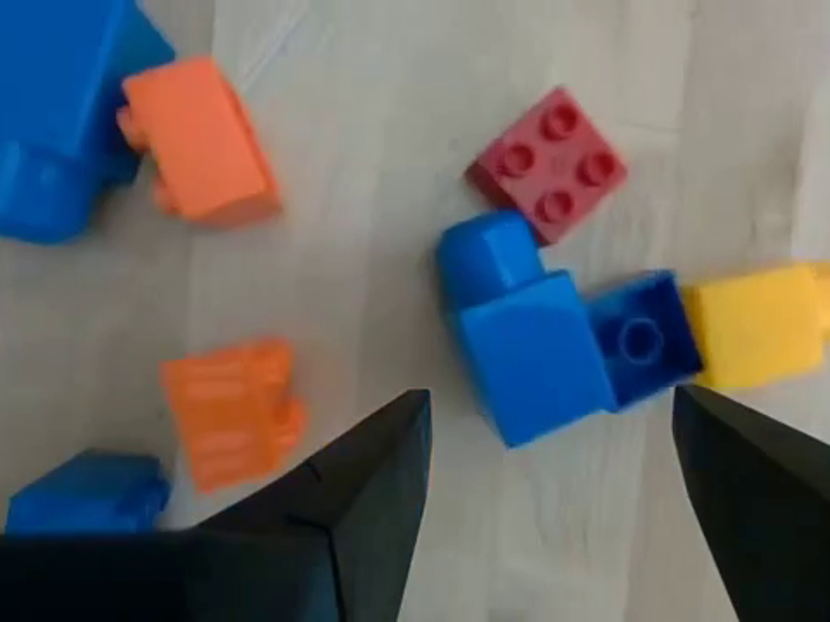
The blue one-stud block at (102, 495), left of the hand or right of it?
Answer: left
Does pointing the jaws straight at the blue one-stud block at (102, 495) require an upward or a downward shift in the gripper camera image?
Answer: down
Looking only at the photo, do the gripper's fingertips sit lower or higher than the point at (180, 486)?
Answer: higher
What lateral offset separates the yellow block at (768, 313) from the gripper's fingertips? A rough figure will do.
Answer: right 0.07 meters
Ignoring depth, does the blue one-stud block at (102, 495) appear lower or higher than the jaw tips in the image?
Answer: lower
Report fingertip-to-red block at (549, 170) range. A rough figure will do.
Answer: 0.07 meters
